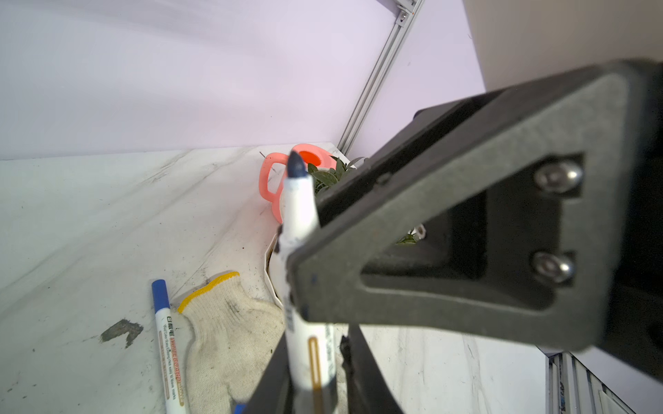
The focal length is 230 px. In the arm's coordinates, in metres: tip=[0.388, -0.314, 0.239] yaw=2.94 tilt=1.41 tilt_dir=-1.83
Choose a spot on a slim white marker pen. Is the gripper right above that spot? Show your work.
Slim white marker pen: pixel (309, 338)
Spot straight below the gripper: (323, 338)
Offset right in the image ≈ -0.015 m
Offset up in the image ≈ -0.016 m
Image right, in the arm's axes = (cos(yaw), sin(yaw)) = (cos(2.94), sin(2.94)) = (-0.980, 0.200)
Image up, in the arm's axes = (-sin(yaw), cos(yaw)) = (-0.200, -0.980)
Move = offset right · image right + offset up · image up = -0.015 · (-0.980, 0.200) + (-0.016) · (-0.200, -0.980) = (0.018, 0.013) m
Goal = tip + move = (0.388, -0.314) + (0.018, 0.013) = (0.406, -0.301) m
Distance to move = √(0.018² + 0.013²) = 0.022 m
Lined up (within 0.02 m)? 0.022 ≥ 0.02, so no
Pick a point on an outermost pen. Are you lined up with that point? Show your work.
Outermost pen: pixel (173, 393)
Spot straight below the gripper: (323, 338)
Offset right in the image ≈ -0.065 m
Offset up in the image ≈ 0.031 m, after correcting for the viewing angle (in raw pixels, the point is below the landing spot)
Image right, in the arm's axes = (cos(yaw), sin(yaw)) = (cos(2.94), sin(2.94)) = (-0.980, 0.200)
Image up, in the arm's axes = (-sin(yaw), cos(yaw)) = (-0.200, -0.980)
Move = offset right · image right + offset up · image up = -0.065 · (-0.980, 0.200) + 0.031 · (-0.200, -0.980) = (0.058, -0.043) m
Goal = tip + move = (0.388, -0.314) + (0.058, -0.043) = (0.446, -0.357) m
Distance to move = √(0.058² + (-0.043)²) = 0.072 m
Lined up (within 0.02 m)? 0.072 ≥ 0.02, so no
